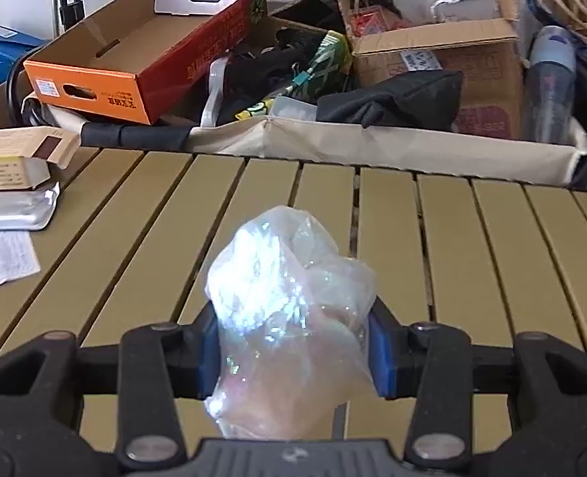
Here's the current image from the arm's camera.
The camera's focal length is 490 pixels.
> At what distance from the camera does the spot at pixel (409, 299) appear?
Maybe 0.358 m.
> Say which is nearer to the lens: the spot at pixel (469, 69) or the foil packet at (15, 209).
The foil packet at (15, 209) is nearer.
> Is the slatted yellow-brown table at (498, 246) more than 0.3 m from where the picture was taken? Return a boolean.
True
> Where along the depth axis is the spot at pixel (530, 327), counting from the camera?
Roughly 0.332 m.
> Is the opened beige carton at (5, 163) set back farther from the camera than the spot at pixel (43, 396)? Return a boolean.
True
